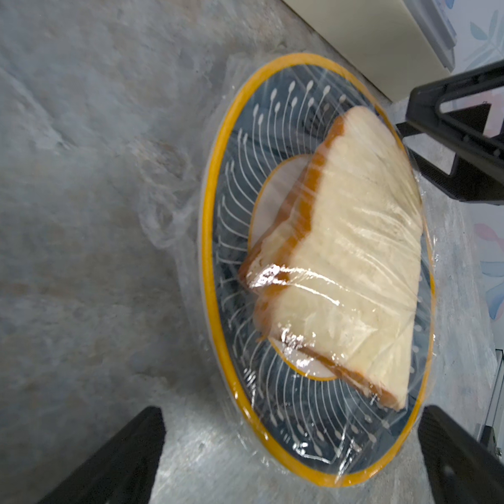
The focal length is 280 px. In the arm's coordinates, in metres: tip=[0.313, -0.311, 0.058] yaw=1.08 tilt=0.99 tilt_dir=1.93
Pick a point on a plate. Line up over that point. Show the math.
Plate: at (331, 434)
Going straight down, the gripper lands at: (260, 405)
Offset right in the picture ~ 0.046 m
Offset up in the picture ~ -0.021 m
Picture right, in the arm's axes = (cos(yaw), sin(yaw)) = (cos(1.08), sin(1.08)) = (0.471, 0.882)
Picture up, in the arm's axes = (-sin(yaw), cos(yaw)) = (-0.882, 0.471)
Move = offset right * picture right + offset up * picture up = 0.046 * (0.471, 0.882) + (-0.021) * (-0.882, 0.471) = (0.040, 0.031) m
New position = tip + move = (0.313, -0.311) + (0.040, 0.031) = (0.353, -0.280) m
Length of the move = sqrt(0.040**2 + 0.031**2) = 0.051 m
Lined up already (within 0.02 m)? 0.051 >= 0.02, so no
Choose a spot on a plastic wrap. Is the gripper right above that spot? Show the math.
Plastic wrap: at (306, 280)
Going straight down, the gripper lands at: (260, 405)
Offset right in the picture ~ 0.012 m
Offset up in the picture ~ 0.045 m
Picture right, in the arm's axes = (cos(yaw), sin(yaw)) = (cos(1.08), sin(1.08)) = (0.471, 0.882)
Picture up, in the arm's axes = (-sin(yaw), cos(yaw)) = (-0.882, 0.471)
Move = offset right * picture right + offset up * picture up = 0.012 * (0.471, 0.882) + 0.045 * (-0.882, 0.471) = (-0.034, 0.032) m
New position = tip + move = (0.313, -0.311) + (-0.034, 0.032) = (0.279, -0.279) m
Length of the move = sqrt((-0.034)**2 + 0.032**2) = 0.047 m
Lined up (within 0.02 m)? 0.047 >= 0.02, so no
